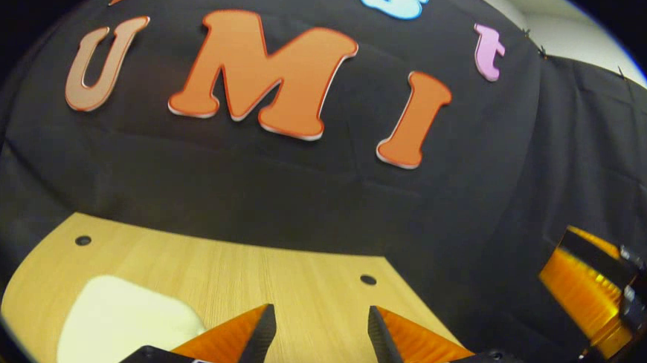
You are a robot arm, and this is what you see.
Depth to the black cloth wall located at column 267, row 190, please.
22.2 inches
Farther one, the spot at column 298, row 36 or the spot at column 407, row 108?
the spot at column 407, row 108
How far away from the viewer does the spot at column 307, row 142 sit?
21.7 inches
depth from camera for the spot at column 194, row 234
21.9 inches
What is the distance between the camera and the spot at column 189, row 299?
15.6 inches
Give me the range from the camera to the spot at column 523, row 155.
17.8 inches
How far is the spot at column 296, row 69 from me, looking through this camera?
17.6 inches
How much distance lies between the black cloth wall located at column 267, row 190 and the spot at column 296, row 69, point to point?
12.8 inches
